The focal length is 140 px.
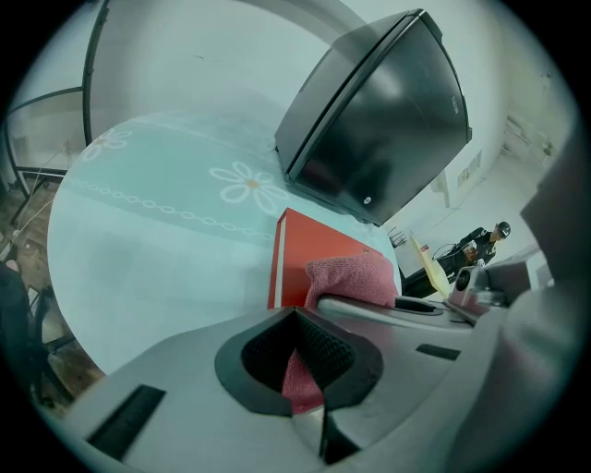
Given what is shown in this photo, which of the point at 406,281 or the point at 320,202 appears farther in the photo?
the point at 406,281

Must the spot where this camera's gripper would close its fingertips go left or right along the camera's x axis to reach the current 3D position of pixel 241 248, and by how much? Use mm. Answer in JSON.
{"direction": "left", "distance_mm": 71}

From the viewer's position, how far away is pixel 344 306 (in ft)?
0.289

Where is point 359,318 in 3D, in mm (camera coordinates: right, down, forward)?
(38, 48, 71)

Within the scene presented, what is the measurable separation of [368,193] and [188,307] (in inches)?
15.70

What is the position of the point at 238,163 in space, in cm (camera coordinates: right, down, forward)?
(-12.1, -16.1, 27.0)

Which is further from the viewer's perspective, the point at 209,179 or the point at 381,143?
the point at 381,143

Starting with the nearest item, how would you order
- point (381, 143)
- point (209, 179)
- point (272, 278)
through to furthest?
point (272, 278) → point (209, 179) → point (381, 143)

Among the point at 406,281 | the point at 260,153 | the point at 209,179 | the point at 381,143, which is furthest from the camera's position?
the point at 406,281

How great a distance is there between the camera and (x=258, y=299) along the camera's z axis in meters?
0.135

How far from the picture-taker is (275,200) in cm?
25.4

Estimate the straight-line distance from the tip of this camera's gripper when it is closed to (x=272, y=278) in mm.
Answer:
53

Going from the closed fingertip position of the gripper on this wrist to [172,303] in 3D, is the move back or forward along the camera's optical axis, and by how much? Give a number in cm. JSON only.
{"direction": "back", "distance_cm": 2.0}

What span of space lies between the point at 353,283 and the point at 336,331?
0.035 metres

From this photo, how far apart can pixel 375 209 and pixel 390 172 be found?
0.124m

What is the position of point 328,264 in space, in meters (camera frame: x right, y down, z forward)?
(0.025, 0.020, 0.100)

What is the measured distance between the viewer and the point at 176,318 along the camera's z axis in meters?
0.086

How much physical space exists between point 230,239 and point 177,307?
91 mm

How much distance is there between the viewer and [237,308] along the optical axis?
0.120 meters

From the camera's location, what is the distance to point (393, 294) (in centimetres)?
8.2

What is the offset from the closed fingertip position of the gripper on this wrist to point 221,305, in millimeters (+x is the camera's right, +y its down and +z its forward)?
(-76, 10, 3)

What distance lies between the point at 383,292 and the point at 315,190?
0.255 metres

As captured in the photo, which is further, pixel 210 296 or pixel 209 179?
pixel 209 179

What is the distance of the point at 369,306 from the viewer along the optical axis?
0.076m

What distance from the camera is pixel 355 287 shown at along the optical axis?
89 millimetres

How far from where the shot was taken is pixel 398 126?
18.9cm

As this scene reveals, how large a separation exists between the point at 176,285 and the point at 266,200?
0.617ft
